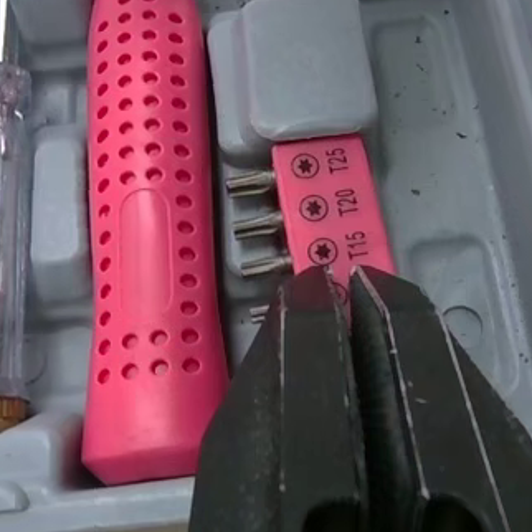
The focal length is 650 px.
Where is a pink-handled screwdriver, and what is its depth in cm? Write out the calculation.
Location: (151, 204)
Endpoints: (89, 205), (213, 207)
Span in the image = √((213 - 89)² + (207 - 205)²) = 124 px
True span ≈ 2.1 cm
Distance = focal length × true span / span in the image = 650 × 2.1 / 124 = 11.0 cm
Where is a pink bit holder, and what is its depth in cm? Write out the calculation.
Location: (331, 197)
Endpoints: (286, 234), (381, 211)
Span in the image = √((381 - 286)² + (234 - 211)²) = 98 px
True span ≈ 1.7 cm
Distance = focal length × true span / span in the image = 650 × 1.7 / 98 = 11.3 cm
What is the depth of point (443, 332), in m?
0.07
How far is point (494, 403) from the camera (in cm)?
6.5
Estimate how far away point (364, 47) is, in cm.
12.2
